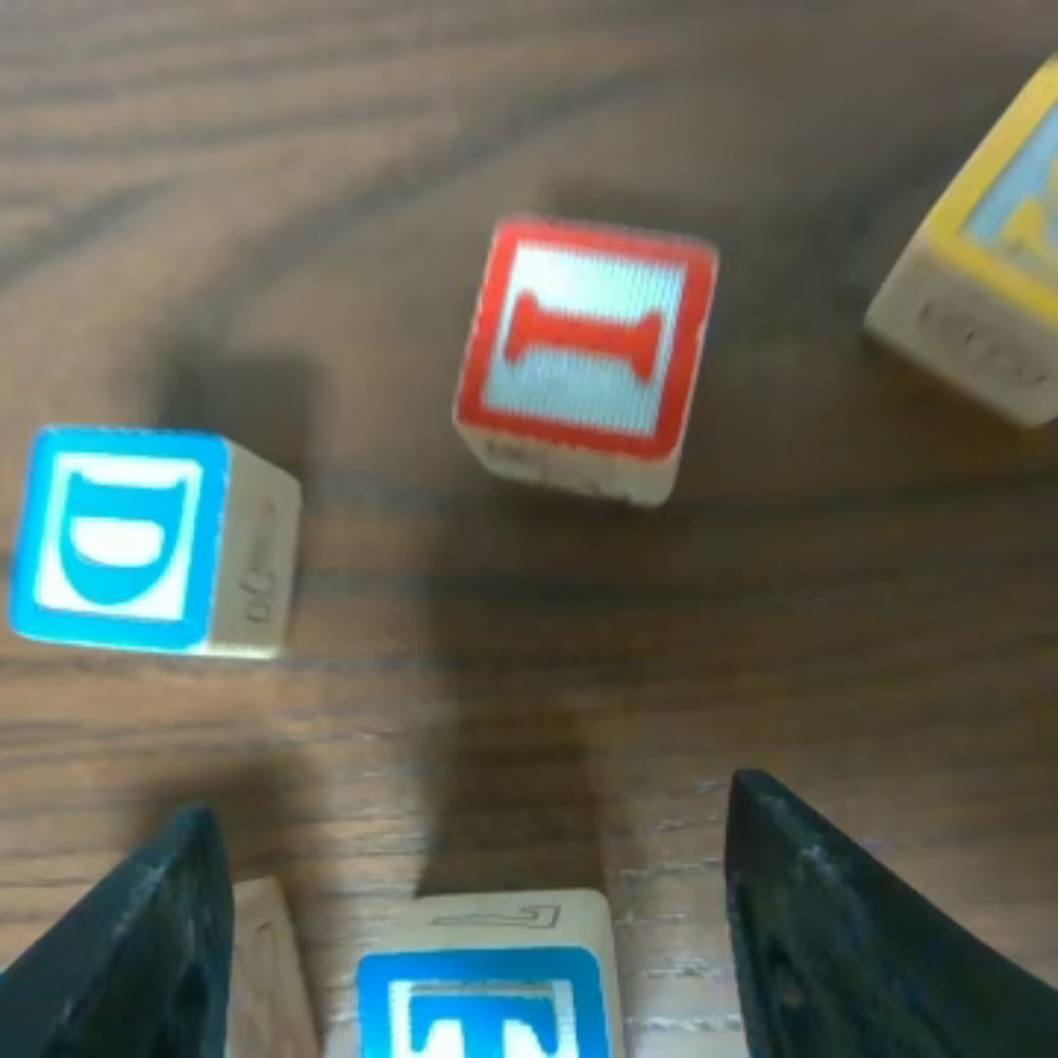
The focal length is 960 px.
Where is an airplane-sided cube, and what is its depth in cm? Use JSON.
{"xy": [580, 377], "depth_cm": 12.3}
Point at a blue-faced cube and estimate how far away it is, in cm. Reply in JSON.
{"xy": [160, 518], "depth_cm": 13.1}
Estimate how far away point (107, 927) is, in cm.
7.1
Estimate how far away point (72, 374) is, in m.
0.172
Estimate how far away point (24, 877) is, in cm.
15.8
